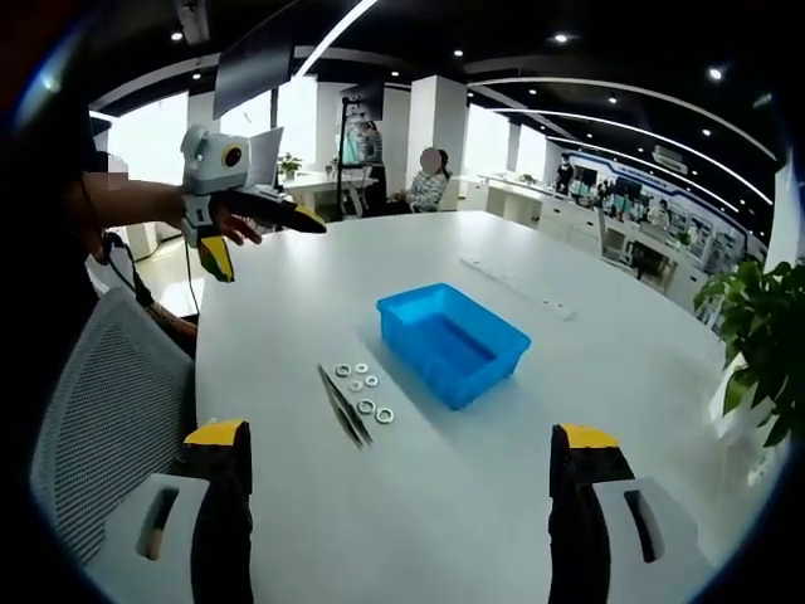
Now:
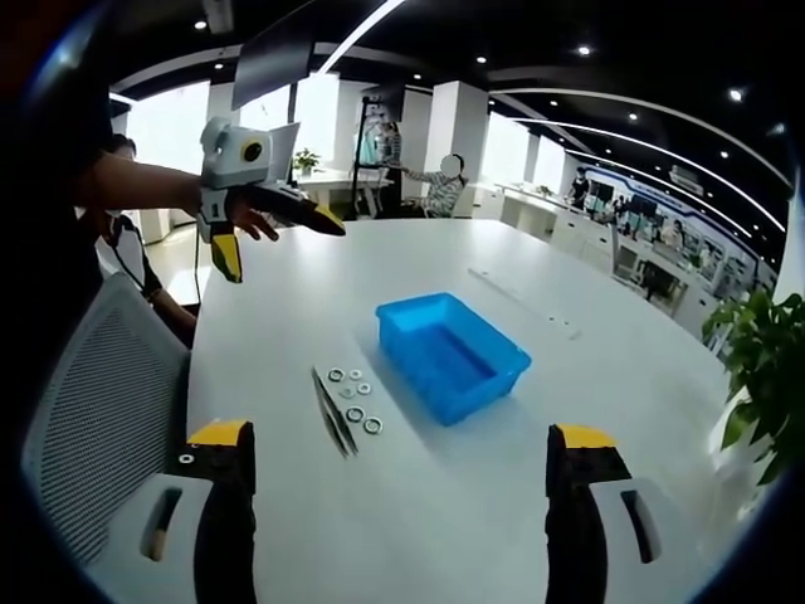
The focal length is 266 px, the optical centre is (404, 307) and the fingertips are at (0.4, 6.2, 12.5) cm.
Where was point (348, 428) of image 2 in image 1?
[360, 421]
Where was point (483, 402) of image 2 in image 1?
[488, 384]
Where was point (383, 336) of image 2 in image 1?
[385, 329]
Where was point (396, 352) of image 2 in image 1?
[400, 344]
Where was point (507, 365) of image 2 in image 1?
[508, 348]
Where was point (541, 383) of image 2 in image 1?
[541, 363]
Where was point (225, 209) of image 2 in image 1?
[210, 213]
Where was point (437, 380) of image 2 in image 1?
[442, 367]
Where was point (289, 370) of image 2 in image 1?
[294, 370]
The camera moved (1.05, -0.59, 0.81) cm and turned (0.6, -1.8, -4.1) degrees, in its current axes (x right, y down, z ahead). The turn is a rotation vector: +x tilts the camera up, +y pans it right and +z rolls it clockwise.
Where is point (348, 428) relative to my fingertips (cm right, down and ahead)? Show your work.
Same point in image 1: (360, 421)
Lens distortion: too large to triangulate
Depth ~ 23.8 cm
Right of the camera ~ -5.5 cm
Down from the camera ~ 11.9 cm
From the fingertips = (right, down, depth) - fingertips = (-5.5, 11.9, 23.8) - (0.4, 6.2, 12.5) = (-5.9, 5.7, 11.3) cm
Between the fingers? no
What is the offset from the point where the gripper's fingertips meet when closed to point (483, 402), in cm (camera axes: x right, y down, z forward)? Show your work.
Same point in image 1: (488, 384)
Lens distortion: small
Without the rotation = (488, 384) rotated by (-0.6, 1.8, 4.1) degrees = (492, 394)
Parallax in x = 492 - 483 = 9 px, too small to triangulate
Depth ~ 26.2 cm
Right of the camera ~ 8.5 cm
Down from the camera ~ 10.0 cm
From the fingertips = (right, down, depth) - fingertips = (8.5, 10.0, 26.2) - (0.4, 6.2, 12.5) = (8.1, 3.8, 13.7) cm
Between the fingers? no
